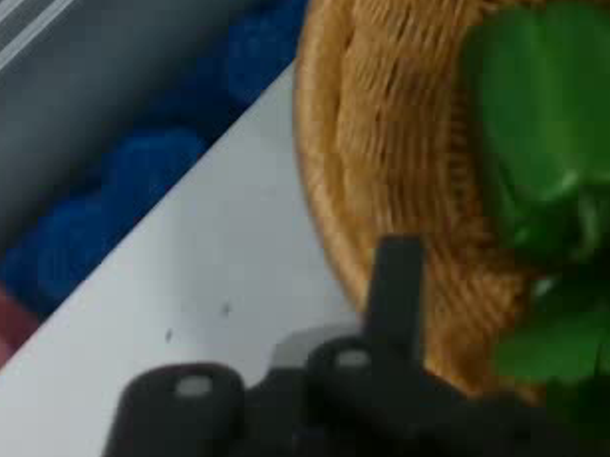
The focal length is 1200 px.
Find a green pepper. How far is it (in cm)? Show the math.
Location: (569, 155)
Opposite edges: (544, 8), (586, 259)
Size in pixels = √((586 − 544)² + (259 − 8)²) = 254 px
Physical size ≈ 8.7 cm
Distance from the camera = focal length × physical size ÷ size in pixels = 1200 × 8.7 ÷ 254 = 41.1 cm
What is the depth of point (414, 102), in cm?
45.7
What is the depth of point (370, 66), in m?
0.44
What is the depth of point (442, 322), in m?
0.42
